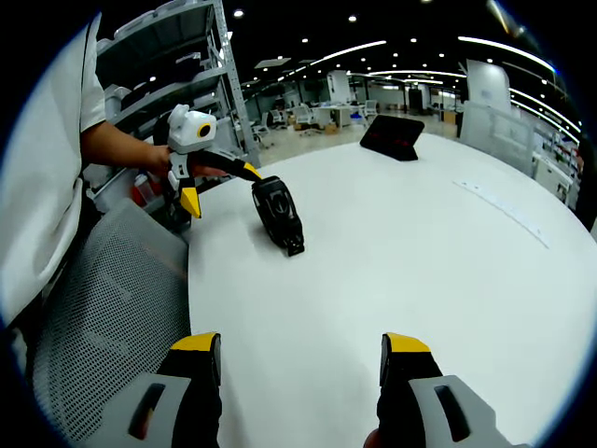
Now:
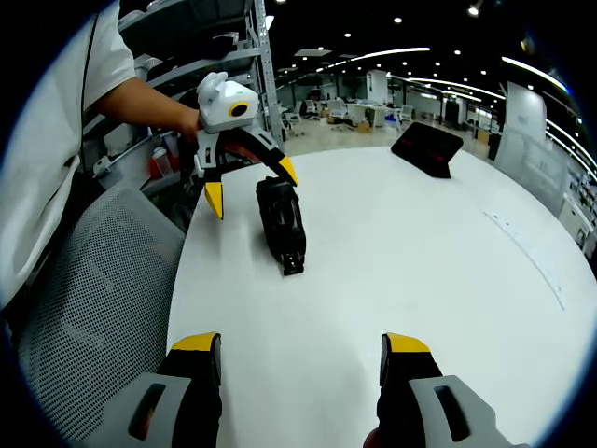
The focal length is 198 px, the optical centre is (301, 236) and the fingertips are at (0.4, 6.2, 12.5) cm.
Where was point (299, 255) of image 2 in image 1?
[298, 238]
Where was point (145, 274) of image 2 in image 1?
[159, 284]
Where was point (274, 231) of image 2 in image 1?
[274, 220]
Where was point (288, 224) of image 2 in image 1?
[285, 212]
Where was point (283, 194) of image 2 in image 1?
[277, 189]
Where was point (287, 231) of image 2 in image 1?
[285, 219]
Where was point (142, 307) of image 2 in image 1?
[160, 314]
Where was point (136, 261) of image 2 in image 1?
[148, 272]
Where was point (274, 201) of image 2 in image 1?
[271, 194]
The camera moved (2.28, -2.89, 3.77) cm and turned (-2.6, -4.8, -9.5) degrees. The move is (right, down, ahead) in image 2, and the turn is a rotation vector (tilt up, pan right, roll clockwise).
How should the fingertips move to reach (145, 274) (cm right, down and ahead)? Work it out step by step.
In image 1: (159, 284)
Lens distortion: too large to triangulate
Depth by eye ≈ 21.2 cm
Right of the camera ≈ -21.9 cm
Down from the camera ≈ 5.4 cm
Offset = (right, down, depth) - fingertips = (-21.9, 5.4, 21.2) - (0.4, 6.2, 12.5) = (-22.3, -0.8, 8.7) cm
Between the fingers? no
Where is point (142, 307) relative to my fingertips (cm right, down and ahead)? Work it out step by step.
In image 1: (160, 314)
Lens distortion: too large to triangulate
Depth by eye ≈ 18.1 cm
Right of the camera ≈ -20.5 cm
Down from the camera ≈ 9.2 cm
Offset = (right, down, depth) - fingertips = (-20.5, 9.2, 18.1) - (0.4, 6.2, 12.5) = (-20.9, 3.0, 5.6) cm
Between the fingers? no
